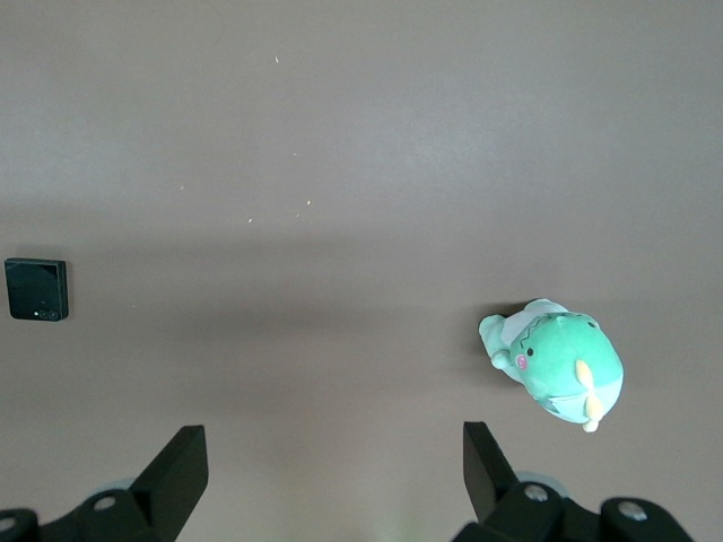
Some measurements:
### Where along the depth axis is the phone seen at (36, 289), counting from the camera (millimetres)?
It's about 587 millimetres away.

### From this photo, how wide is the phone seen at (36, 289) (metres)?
0.078 metres

